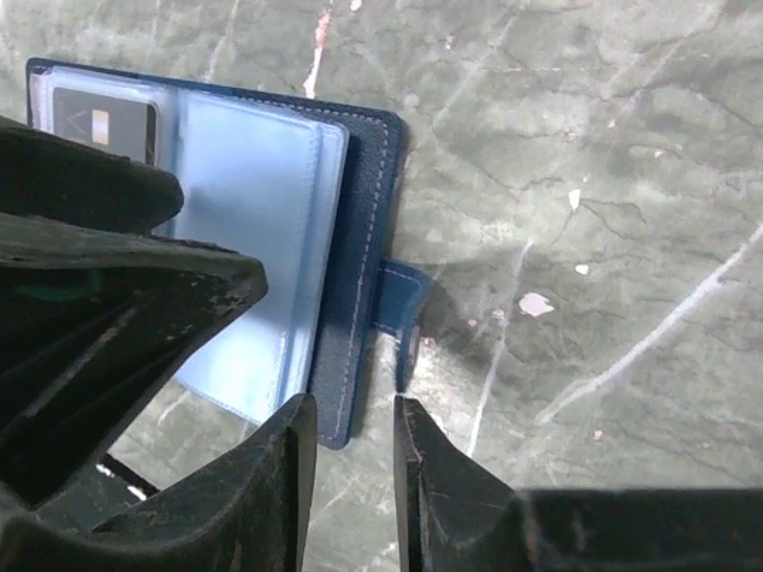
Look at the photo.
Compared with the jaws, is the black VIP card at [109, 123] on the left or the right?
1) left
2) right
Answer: 1)
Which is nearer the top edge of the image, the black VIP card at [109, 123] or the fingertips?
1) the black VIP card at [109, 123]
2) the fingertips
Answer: 1)
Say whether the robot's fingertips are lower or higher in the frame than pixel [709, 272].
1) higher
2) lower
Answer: 2)
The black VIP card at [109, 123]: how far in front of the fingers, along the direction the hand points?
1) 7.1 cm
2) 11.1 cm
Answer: 2)
